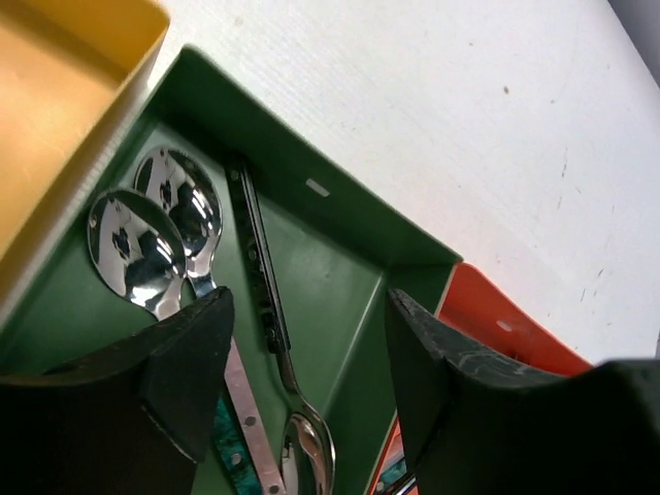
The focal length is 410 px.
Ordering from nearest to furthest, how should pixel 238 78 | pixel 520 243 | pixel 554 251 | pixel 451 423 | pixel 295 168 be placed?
pixel 451 423 < pixel 295 168 < pixel 238 78 < pixel 520 243 < pixel 554 251

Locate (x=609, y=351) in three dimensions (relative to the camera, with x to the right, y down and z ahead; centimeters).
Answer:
(32.1, 11.1, 44.7)

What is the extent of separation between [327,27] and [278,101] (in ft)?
0.222

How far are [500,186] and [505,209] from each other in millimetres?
22

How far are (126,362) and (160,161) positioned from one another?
0.457ft

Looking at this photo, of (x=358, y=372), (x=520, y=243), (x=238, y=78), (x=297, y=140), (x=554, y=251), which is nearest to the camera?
(x=297, y=140)

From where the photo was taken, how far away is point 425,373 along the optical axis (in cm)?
9.1

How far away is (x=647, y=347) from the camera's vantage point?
491 mm

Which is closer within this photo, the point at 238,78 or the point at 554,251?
the point at 238,78

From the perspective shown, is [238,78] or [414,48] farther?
[414,48]

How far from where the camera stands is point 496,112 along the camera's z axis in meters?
0.358

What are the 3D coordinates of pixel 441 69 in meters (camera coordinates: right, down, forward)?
(0.096, -0.147, 0.324)

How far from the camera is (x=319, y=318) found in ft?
0.860

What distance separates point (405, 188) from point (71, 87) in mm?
216

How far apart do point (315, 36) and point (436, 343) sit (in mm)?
241

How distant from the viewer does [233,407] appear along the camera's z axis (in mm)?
225

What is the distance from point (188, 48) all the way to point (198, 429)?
0.469 feet

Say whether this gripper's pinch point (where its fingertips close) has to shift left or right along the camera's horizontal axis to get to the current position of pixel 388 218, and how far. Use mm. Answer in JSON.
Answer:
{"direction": "right", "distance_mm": 42}

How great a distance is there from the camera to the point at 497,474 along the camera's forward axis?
6.0 centimetres

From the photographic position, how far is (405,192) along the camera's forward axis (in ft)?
0.994

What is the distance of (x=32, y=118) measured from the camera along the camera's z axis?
187mm

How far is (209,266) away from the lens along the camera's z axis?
0.219 meters

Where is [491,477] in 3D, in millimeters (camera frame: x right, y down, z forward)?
(26, 35, 62)

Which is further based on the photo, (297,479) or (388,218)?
(297,479)

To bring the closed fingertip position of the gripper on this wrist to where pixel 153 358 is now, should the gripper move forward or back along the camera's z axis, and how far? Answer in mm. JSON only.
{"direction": "back", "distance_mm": 67}

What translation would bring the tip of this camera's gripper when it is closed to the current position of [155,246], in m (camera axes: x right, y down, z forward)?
(-0.073, -0.019, 0.039)

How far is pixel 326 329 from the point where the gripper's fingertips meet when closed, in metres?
0.120
